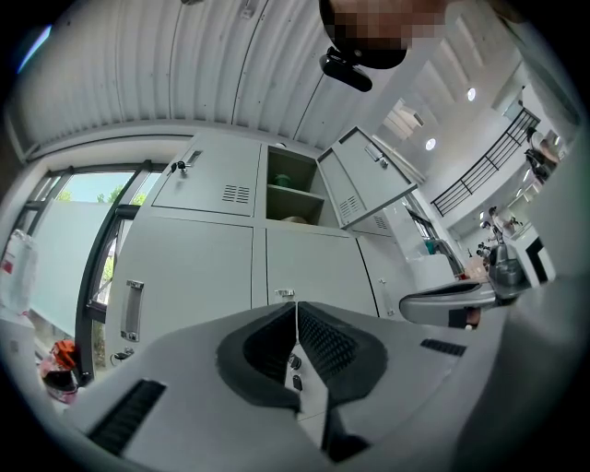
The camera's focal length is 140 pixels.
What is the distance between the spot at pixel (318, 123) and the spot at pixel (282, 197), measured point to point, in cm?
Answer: 138.7 cm.
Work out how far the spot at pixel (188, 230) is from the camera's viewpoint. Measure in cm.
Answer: 25.3 cm.
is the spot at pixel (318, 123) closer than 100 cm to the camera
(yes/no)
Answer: No.
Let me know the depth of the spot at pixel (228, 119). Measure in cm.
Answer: 113.6 cm.
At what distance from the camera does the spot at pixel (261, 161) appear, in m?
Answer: 0.464 m.
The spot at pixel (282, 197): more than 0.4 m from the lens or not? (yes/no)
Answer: Yes.
